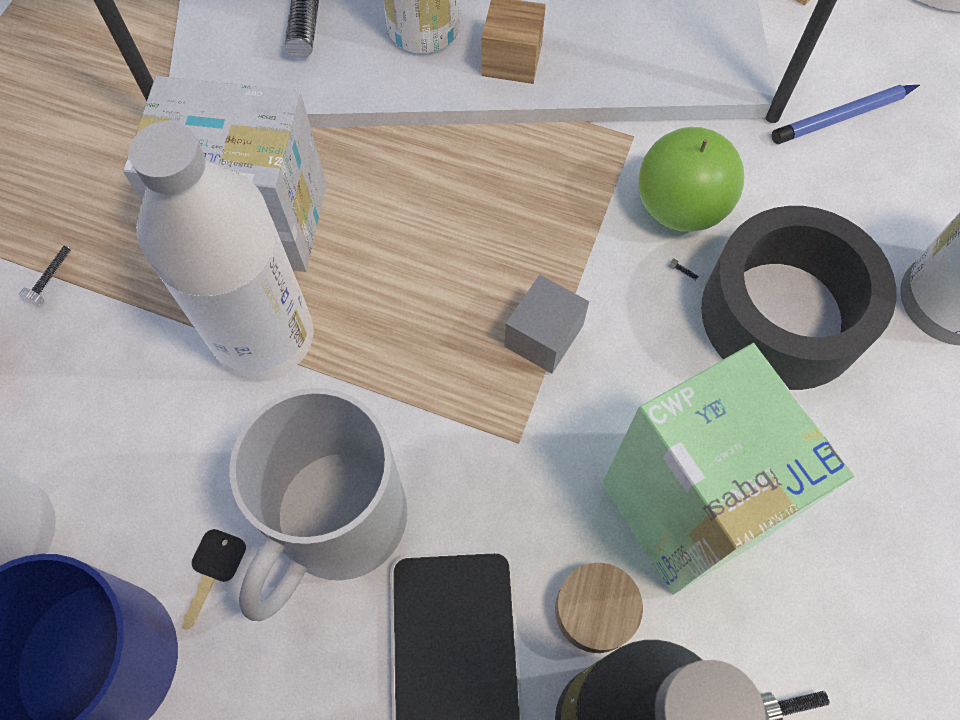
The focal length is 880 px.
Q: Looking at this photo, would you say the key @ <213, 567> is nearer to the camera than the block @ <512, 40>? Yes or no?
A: Yes
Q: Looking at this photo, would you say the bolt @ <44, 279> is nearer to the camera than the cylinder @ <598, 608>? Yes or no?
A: No
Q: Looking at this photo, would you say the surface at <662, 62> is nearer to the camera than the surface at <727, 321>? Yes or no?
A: No
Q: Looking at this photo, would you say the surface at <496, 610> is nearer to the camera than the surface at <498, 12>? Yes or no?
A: Yes
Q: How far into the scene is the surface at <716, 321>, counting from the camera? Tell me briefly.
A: 54.5 centimeters or so.
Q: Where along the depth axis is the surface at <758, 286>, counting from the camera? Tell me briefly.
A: Maybe 58.1 centimeters.
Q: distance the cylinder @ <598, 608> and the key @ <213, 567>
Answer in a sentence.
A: They're about 22.0 centimeters apart.
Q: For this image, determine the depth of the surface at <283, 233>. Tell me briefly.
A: Somewhere near 53.8 centimeters.
